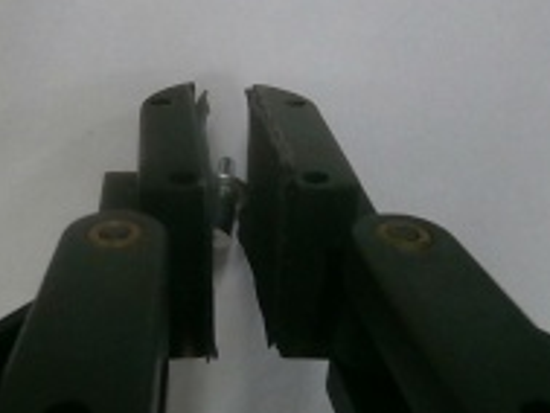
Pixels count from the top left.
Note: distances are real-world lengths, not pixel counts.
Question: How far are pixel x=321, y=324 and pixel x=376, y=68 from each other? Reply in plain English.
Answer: Straight line: 5.2 centimetres.

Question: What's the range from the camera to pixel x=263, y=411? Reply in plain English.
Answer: That's 11.0 centimetres.

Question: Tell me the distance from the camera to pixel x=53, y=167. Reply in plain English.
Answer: Maybe 10.6 centimetres.

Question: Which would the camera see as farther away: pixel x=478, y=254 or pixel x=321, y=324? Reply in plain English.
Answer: It's pixel x=478, y=254.

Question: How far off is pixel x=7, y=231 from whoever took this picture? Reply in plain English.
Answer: 10.3 centimetres.

